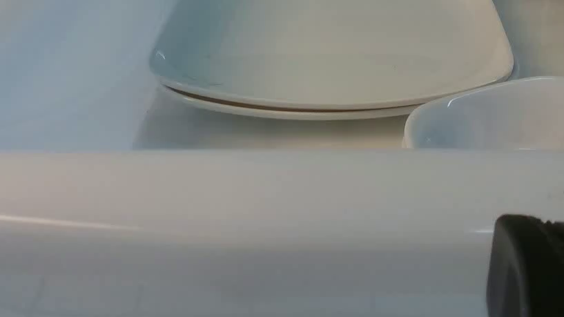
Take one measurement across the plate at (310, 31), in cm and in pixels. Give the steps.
True size ≈ 24.0 cm
Edges: (162, 31), (502, 26)
Size in pixels = √((502 − 162)² + (31 − 26)²) = 340 px
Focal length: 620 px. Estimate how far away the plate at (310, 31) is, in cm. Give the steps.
Distance = focal length × true size / size in pixels = 620 × 24.0 / 340 = 43.8 cm
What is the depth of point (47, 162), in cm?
14.2
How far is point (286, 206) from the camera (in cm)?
12.6
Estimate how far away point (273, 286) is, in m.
0.127
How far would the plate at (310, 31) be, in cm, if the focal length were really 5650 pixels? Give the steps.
Distance = focal length × true size / size in pixels = 5650 × 24.0 / 340 = 398.8 cm
